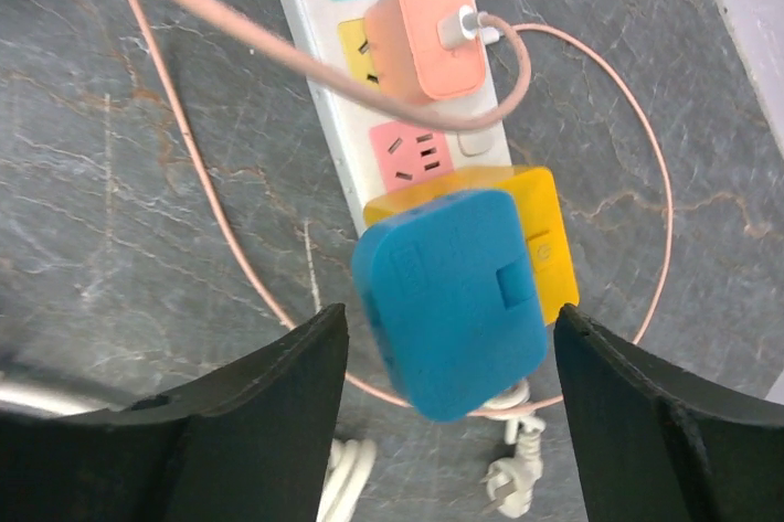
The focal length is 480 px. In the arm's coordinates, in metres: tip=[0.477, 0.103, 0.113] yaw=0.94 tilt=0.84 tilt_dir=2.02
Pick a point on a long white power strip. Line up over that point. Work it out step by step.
Long white power strip: at (322, 13)
Going straight down, the gripper lands at: (450, 312)
Error right in the image ≈ -0.019 m
Error up in the image ≈ 0.105 m
Image right, in the arm's axes = (cos(yaw), sin(yaw)) = (cos(0.94), sin(0.94)) = (0.590, 0.808)
Image up, in the arm's axes = (-sin(yaw), cos(yaw)) = (-0.808, 0.590)
Move = error right · image right + error up · image up = -0.019 · (0.590, 0.808) + 0.105 · (-0.808, 0.590) = (-0.096, 0.047) m
Target = tip + move = (0.477, 0.103) + (-0.096, 0.047) = (0.381, 0.150) m
Distance to move = √((-0.096)² + 0.047²) = 0.107 m
Already lined up (within 0.02 m)? 0.107 ≥ 0.02, so no
